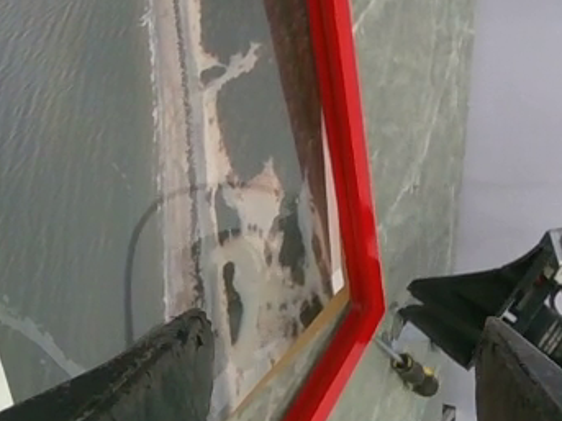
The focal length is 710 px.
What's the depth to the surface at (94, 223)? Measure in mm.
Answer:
300 mm
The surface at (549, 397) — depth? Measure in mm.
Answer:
91 mm
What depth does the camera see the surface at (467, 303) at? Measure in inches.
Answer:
23.4 in
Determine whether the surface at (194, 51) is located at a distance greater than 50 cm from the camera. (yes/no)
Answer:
no
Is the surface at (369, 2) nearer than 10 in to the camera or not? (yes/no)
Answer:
no
